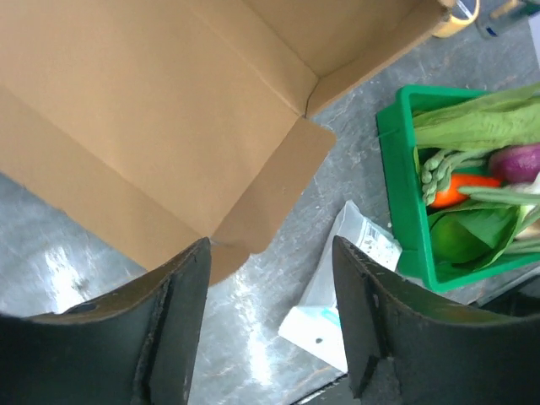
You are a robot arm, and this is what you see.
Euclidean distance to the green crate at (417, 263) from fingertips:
0.30 m
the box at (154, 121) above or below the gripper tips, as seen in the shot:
above
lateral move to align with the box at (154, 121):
0.11 m to the left
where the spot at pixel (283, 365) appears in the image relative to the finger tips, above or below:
below
